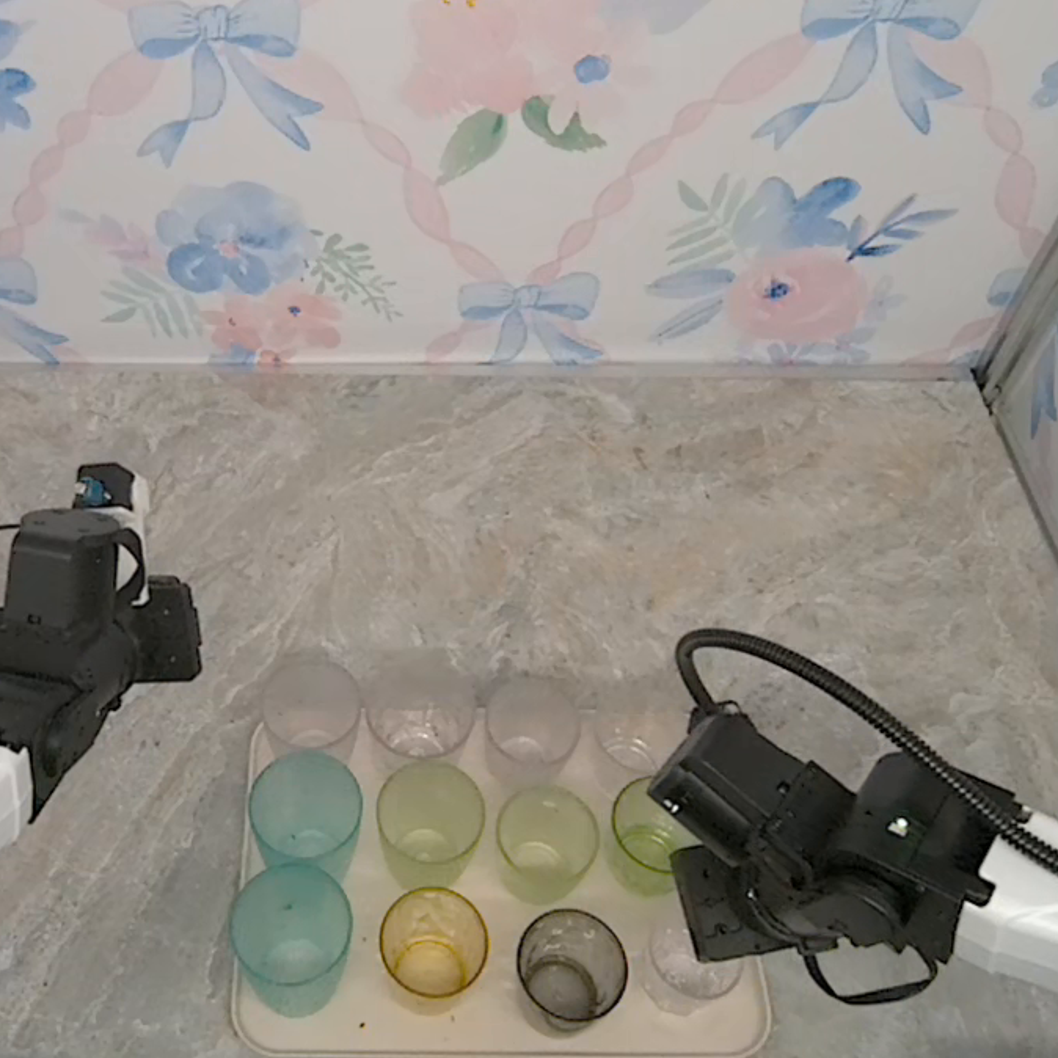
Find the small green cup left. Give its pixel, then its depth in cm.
(545, 842), 90.5 cm
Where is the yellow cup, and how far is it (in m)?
(434, 947), 0.857 m
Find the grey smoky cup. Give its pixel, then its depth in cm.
(572, 970), 84.5 cm
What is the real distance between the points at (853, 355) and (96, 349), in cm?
82.6
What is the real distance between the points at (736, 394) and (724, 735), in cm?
70.2
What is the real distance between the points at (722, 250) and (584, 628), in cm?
42.0
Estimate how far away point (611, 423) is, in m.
1.212
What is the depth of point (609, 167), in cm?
110.8
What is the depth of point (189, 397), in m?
1.230
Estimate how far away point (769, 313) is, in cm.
123.8
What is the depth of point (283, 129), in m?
1.075
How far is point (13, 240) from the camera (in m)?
1.159
